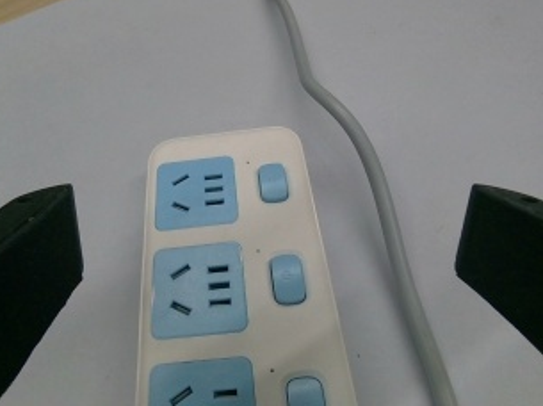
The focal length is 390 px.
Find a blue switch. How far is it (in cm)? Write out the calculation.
Location: (289, 280)
Edges: (288, 255), (288, 303)
Span in pixels = 303 - 255 = 48 px
True span ≈ 1.7 cm
Distance from the camera = focal length × true span / span in pixels = 390 × 1.7 / 48 = 13.8 cm
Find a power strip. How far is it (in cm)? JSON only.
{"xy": [241, 348], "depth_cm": 13.0}
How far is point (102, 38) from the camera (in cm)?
27.6
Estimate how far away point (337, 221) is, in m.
0.183
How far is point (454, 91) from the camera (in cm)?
21.6
